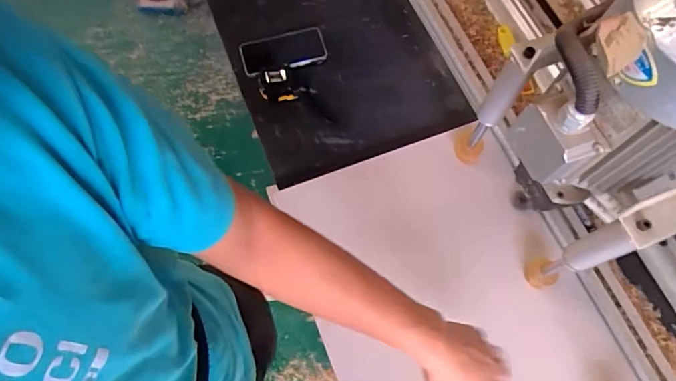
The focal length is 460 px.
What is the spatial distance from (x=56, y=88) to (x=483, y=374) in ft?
1.58

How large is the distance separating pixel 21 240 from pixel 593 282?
2.338 ft

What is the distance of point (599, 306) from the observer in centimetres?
66.6

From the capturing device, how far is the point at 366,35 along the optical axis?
860 mm

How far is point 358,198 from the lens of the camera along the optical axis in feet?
2.55

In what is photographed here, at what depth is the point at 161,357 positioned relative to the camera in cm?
36.8

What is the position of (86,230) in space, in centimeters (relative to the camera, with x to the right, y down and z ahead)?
(-14.3, 2.3, 26.0)

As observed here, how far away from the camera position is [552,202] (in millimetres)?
599

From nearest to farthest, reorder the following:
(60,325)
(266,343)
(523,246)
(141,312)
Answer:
(60,325)
(141,312)
(523,246)
(266,343)

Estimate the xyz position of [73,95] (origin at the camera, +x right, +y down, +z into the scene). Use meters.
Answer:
(-0.140, -0.050, 0.242)

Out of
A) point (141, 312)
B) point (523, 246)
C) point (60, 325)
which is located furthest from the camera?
point (523, 246)

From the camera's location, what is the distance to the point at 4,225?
22.0 cm

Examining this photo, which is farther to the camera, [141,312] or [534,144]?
[534,144]

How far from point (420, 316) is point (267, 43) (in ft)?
1.90

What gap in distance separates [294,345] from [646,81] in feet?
4.08

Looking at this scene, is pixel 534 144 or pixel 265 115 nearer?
pixel 534 144

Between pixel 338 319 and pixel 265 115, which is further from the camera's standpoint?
pixel 265 115

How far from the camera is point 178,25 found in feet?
5.94

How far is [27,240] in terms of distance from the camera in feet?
0.75

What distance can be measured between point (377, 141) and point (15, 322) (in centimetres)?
62.8

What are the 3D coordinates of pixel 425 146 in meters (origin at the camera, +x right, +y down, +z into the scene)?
(0.146, -0.074, 0.760)

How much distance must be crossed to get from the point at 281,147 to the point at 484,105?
1.103 feet

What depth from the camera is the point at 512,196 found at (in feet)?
2.39
